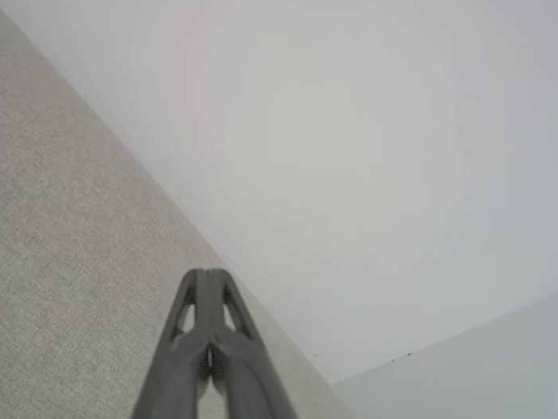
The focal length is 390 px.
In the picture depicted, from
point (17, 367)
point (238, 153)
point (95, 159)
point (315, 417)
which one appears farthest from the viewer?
point (238, 153)

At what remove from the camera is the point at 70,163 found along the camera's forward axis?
0.964 feet

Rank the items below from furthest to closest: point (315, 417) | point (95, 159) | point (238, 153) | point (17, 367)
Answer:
point (238, 153) > point (315, 417) > point (95, 159) > point (17, 367)

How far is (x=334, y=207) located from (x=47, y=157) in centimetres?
48.4

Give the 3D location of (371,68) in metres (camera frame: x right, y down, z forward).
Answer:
(0.126, -0.196, 0.577)

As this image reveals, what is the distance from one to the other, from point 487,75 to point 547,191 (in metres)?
0.232

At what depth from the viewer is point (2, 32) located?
12.79 inches

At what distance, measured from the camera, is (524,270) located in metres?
0.763

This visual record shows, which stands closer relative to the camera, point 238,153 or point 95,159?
point 95,159

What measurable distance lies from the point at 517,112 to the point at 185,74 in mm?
472

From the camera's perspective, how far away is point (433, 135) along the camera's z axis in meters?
0.629

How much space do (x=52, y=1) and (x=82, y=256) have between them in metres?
0.429

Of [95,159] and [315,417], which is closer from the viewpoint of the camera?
[95,159]

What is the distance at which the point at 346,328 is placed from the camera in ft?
2.670

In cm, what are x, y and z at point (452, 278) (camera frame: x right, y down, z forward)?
(31.2, 12.7, 76.9)

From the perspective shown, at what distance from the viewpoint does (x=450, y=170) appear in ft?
2.159

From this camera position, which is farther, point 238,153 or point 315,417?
point 238,153

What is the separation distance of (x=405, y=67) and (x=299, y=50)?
0.149m

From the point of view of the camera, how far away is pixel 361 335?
0.826 meters

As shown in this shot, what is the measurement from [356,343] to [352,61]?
21.74 inches

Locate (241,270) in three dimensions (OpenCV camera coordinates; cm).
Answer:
(-7.0, 11.1, 71.8)

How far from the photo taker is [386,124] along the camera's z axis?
2.026 ft

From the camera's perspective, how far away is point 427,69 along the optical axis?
57.7 cm
